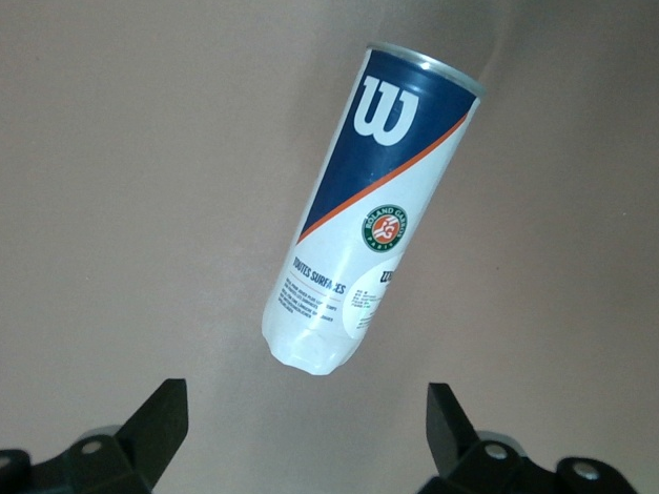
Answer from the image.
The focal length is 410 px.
the depth at the point at (285, 454)? Round it. Spell it out.
Answer: Thirty-nine centimetres
Find which of the point at (624, 188) and the point at (27, 408) lies farther from the camera.
Answer: The point at (27, 408)
Estimate the distance between the camera and the point at (321, 28). Round it. Spell it out.
Answer: Twenty-seven centimetres
I'd like the distance from the camera to the point at (323, 73). Round it. Spell it out.
Answer: Twenty-eight centimetres
Can you tell if the point at (42, 407) is more than 80 centimetres away from the camera?
Answer: No
